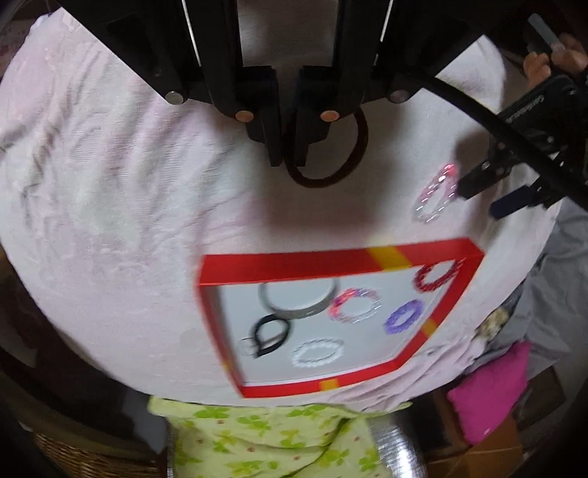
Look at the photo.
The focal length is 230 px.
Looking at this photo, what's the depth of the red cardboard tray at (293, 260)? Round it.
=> Around 15 centimetres.
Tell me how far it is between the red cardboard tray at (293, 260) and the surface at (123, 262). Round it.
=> Around 15 centimetres.
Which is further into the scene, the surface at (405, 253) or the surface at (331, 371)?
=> The surface at (331, 371).
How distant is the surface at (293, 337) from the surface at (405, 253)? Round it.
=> Around 14 centimetres.
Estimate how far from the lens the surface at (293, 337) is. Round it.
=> Around 22 centimetres.
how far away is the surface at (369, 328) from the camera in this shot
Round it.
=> Around 23 centimetres.
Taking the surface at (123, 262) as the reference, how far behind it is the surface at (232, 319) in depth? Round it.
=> Around 4 centimetres.
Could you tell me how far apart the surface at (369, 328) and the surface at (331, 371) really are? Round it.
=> Around 13 centimetres.
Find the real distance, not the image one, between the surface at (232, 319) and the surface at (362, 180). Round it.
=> Around 16 centimetres.
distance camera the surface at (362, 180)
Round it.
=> Around 14 centimetres.
